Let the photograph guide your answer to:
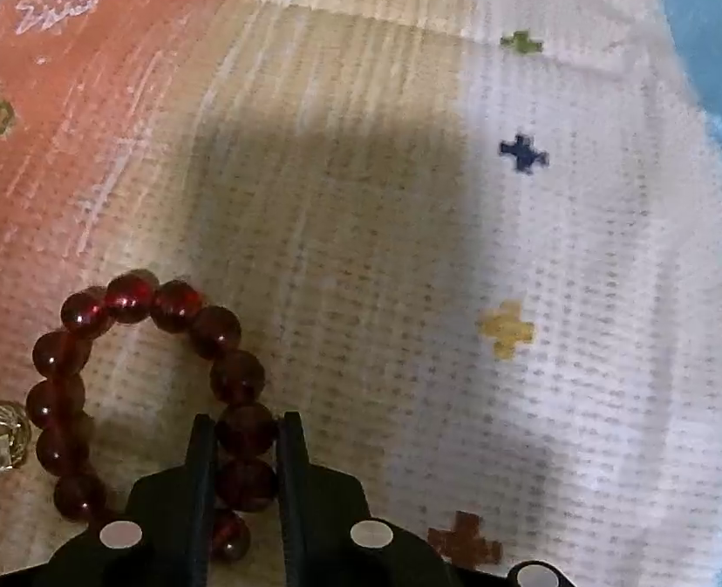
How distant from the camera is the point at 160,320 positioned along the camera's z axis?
12.8 centimetres

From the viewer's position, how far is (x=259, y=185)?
15.0 centimetres

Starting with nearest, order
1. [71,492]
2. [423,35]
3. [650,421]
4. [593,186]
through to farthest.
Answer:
[71,492] → [650,421] → [593,186] → [423,35]

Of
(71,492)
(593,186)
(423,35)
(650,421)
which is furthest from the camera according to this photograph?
(423,35)

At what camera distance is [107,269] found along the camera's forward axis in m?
0.135

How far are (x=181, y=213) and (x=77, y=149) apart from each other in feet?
0.151

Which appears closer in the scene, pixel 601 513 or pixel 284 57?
pixel 601 513

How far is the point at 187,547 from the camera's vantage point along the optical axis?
0.241 ft

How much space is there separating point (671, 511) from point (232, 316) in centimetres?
13.3

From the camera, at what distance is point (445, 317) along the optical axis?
14.1 centimetres

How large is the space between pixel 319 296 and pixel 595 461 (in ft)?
0.283

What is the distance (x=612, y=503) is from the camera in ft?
0.405

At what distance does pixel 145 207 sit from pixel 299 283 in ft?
0.166

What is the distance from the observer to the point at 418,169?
15.6 cm

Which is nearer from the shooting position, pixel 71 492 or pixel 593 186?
pixel 71 492

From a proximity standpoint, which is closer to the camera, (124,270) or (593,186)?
(124,270)

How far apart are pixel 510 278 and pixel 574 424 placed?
0.141ft

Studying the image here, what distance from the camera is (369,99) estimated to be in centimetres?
16.5

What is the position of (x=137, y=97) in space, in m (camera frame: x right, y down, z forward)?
(-0.072, -0.066, 0.159)

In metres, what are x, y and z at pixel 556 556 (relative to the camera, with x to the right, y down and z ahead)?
(0.052, 0.064, 0.118)

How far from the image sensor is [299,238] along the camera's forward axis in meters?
0.144

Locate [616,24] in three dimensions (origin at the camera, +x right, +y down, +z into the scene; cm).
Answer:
(11.7, -11.5, 19.5)

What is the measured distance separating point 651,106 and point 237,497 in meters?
0.194
